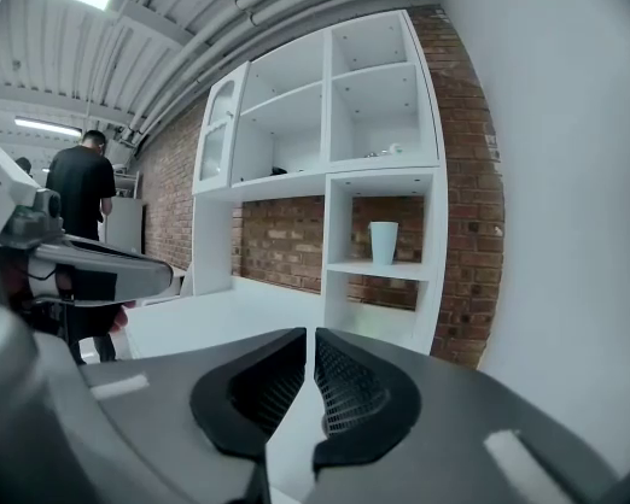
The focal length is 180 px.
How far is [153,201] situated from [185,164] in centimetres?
97.6

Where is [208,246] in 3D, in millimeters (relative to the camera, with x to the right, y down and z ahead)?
(-567, -26, 887)

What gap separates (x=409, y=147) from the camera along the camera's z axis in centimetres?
57.3

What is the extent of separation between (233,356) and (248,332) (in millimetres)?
603

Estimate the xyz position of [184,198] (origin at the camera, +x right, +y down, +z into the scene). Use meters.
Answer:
(-1.209, -0.489, 1.431)

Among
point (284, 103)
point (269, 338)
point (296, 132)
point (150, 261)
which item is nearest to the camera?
point (269, 338)

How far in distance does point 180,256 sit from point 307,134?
5.114 feet

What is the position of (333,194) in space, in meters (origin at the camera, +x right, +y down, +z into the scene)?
(0.052, -0.161, 0.494)

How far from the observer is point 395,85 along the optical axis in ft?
1.392

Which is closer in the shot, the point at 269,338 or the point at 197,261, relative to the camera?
the point at 269,338

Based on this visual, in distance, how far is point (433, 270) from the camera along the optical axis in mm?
375

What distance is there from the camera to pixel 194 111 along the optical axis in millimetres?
1376

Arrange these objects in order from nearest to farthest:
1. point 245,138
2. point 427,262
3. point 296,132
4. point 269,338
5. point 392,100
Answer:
point 269,338 < point 427,262 < point 392,100 < point 245,138 < point 296,132

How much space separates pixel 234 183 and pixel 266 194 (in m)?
0.147

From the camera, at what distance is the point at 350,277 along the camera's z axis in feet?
2.611

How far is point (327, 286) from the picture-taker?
505 mm

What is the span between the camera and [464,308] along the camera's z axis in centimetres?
59.2

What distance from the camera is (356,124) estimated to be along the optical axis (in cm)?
64.6

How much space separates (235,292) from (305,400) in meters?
0.791

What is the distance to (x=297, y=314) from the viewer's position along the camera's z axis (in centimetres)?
76.3

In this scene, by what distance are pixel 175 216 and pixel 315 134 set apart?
159.8 centimetres

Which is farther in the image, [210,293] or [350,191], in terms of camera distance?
[210,293]

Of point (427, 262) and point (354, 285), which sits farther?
point (354, 285)
